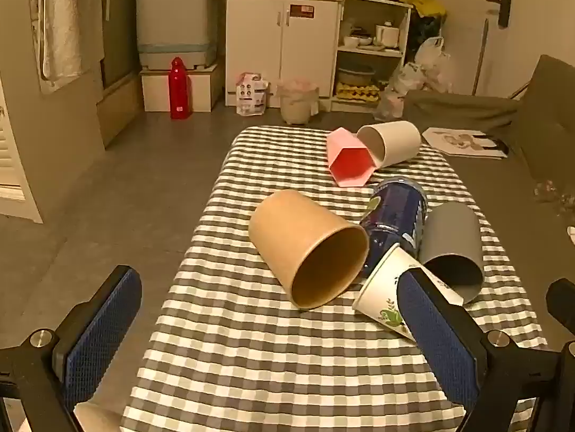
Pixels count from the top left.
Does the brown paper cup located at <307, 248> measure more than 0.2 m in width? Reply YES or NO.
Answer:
NO
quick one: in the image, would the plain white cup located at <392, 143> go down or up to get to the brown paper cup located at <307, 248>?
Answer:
down
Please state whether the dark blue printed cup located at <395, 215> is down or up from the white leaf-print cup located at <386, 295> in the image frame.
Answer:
up
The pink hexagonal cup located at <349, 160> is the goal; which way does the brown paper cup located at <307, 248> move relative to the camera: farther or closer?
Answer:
farther
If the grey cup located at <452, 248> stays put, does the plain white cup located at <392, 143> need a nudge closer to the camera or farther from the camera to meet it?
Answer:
closer
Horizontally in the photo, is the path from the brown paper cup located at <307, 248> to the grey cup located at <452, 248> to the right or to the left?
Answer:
right
